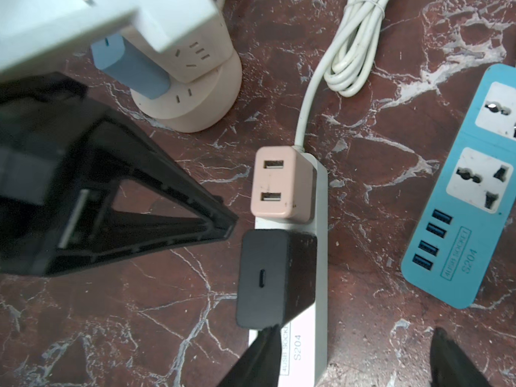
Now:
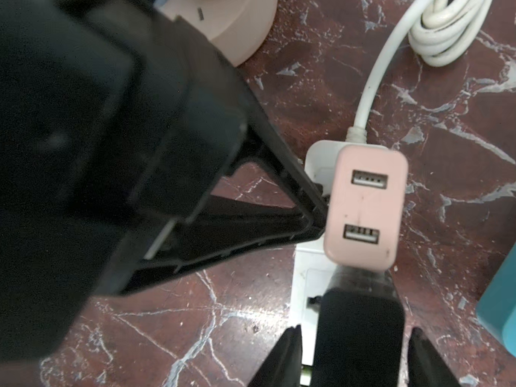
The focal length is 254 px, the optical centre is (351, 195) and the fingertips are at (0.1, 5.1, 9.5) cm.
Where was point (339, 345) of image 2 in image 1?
[247, 261]
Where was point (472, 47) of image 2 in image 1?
[372, 79]
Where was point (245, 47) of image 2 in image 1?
[220, 107]
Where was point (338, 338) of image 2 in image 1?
[246, 257]
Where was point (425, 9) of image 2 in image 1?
[331, 61]
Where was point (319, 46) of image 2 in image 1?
[271, 98]
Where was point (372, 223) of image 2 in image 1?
[276, 189]
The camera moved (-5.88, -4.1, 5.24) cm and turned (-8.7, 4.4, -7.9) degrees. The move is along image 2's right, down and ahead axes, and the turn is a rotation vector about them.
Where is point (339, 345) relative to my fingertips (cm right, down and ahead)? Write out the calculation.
Same point in image 1: (247, 261)
Lens distortion: small
With the camera's turn undone = (247, 261) rotated by (8.7, -4.4, 7.9) degrees = (221, 207)
Disparity in y = 207 - 345 = -138 px
Pixels from centre = 207 - 195 = 12 px
Depth = (focal length * move down - pixels from centre * move ahead) / disparity = (254 * (-4.1) - 12 * 5.24) / (-138) = (-1041.4 - 62.88) / (-138) = -1104.28 / (-138) = 8.0 cm
Right of the camera ~ -0.4 cm
Down from the camera ~ 4.4 cm
Offset = (right, down, depth) - fingertips = (-0.4, 4.4, 8.0) - (0.1, 5.1, 9.5) = (-0.5, -0.7, -1.5) cm
Between the fingers? maybe
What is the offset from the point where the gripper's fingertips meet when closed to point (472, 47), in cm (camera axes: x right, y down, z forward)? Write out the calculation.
Same point in image 1: (372, 79)
Lens distortion: small
With the camera's turn undone = (372, 79) rotated by (8.7, -4.4, 7.9) degrees = (373, 33)
Disparity in x = 373 - 472 = -99 px
Pixels from centre = 373 - 351 = 22 px
Depth = (focal length * move right - pixels from centre * move ahead) / disparity = (254 * (-5.88) - 22 * 5.24) / (-99) = (-1493.52 - 115.28) / (-99) = -1608.8 / (-99) = 16.3 cm
Right of the camera ~ 7.8 cm
Down from the camera ~ -8.9 cm
Offset = (right, down, depth) - fingertips = (7.8, -8.9, 16.3) - (0.1, 5.1, 9.5) = (7.7, -14.0, 6.8) cm
Between the fingers? no
